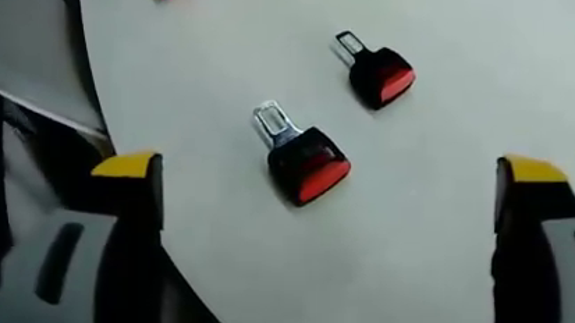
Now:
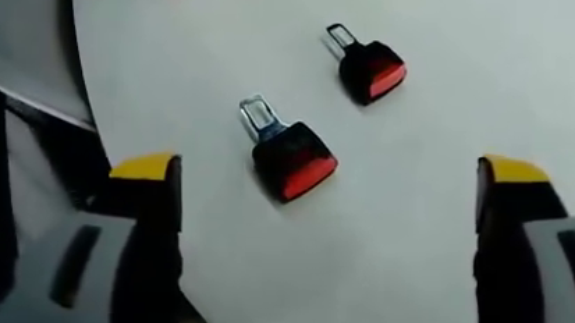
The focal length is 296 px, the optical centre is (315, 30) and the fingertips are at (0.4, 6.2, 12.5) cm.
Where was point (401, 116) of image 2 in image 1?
[412, 119]
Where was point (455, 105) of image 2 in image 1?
[464, 107]
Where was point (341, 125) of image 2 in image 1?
[354, 130]
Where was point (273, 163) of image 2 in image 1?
[288, 168]
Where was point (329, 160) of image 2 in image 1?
[343, 164]
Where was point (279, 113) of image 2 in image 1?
[292, 119]
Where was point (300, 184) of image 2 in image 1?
[314, 187]
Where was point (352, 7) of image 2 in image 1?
[359, 14]
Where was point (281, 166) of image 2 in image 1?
[295, 171]
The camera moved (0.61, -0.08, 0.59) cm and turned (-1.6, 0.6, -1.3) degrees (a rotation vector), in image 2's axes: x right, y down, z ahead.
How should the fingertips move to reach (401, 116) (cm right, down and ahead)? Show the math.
Match in image 1: (412, 119)
Lens distortion: small
Corrected for the turn = (412, 119) rotated by (1.6, -0.6, 1.3) degrees = (406, 112)
Disparity in x = 406 − 401 = 5 px, too small to triangulate
Estimated depth ≈ 25.3 cm
Right of the camera ≈ 7.9 cm
Down from the camera ≈ 7.8 cm
From the fingertips = (right, down, depth) − fingertips = (7.9, 7.8, 25.3) − (0.4, 6.2, 12.5) = (7.5, 1.6, 12.8) cm
Would the fingertips close on that exact spot? no
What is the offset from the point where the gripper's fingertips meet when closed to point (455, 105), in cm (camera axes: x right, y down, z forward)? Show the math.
Match in image 1: (464, 107)
Lens distortion: too large to triangulate
Estimated depth ≈ 26.6 cm
Right of the camera ≈ 14.1 cm
Down from the camera ≈ 7.5 cm
From the fingertips = (right, down, depth) − fingertips = (14.1, 7.5, 26.6) − (0.4, 6.2, 12.5) = (13.7, 1.3, 14.1) cm
Would the fingertips close on that exact spot? no
